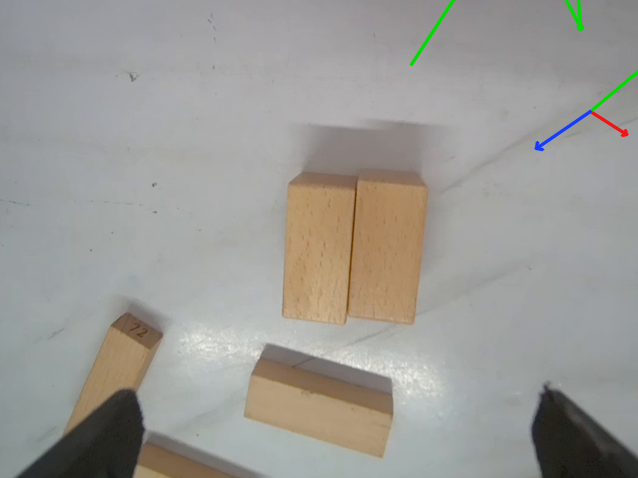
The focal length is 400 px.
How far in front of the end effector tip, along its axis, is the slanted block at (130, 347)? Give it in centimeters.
9.5
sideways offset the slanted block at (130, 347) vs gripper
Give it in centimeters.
left 10.7
